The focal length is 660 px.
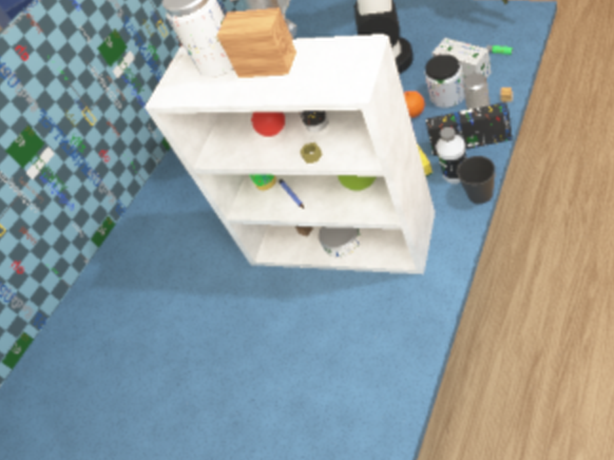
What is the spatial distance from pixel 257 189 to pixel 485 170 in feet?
1.544

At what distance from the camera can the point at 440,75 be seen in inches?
57.99

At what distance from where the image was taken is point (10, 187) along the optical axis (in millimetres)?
1388

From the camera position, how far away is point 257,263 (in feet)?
4.716

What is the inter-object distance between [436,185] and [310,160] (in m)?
0.410

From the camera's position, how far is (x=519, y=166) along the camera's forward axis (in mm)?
2200

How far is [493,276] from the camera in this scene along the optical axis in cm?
199.1

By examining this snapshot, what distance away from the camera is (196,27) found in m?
1.006

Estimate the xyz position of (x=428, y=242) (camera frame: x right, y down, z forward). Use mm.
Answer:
(247, 25, 1333)

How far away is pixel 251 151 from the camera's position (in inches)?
46.68

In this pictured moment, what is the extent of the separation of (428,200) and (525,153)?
1.061 meters

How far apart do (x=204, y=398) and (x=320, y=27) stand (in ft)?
3.604

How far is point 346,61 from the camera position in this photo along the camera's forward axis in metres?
1.014

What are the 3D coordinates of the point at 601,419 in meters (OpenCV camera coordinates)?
(0.752, 0.484, 1.659)

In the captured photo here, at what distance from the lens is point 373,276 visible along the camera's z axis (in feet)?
4.381

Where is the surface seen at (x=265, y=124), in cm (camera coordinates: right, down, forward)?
(-7.1, -18.4, 115.2)
